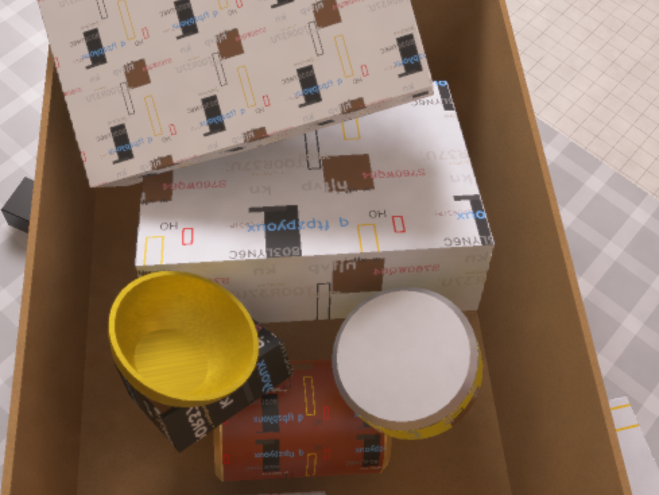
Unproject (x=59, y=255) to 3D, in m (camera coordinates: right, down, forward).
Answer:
(-0.167, 0.005, 0.504)

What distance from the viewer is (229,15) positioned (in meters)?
0.47

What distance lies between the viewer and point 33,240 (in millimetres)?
440

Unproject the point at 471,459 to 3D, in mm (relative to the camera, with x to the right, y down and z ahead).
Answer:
(98, 146, 578)

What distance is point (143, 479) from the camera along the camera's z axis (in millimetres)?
550

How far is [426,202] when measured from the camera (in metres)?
0.51

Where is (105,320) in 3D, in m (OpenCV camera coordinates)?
(-0.164, 0.053, 0.600)

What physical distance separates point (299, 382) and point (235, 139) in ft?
0.52

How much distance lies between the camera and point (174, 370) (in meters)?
0.47

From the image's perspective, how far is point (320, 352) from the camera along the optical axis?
0.60m

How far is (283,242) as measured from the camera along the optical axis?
0.48 meters

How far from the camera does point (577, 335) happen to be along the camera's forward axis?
0.45 meters

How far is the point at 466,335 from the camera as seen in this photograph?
1.541 ft
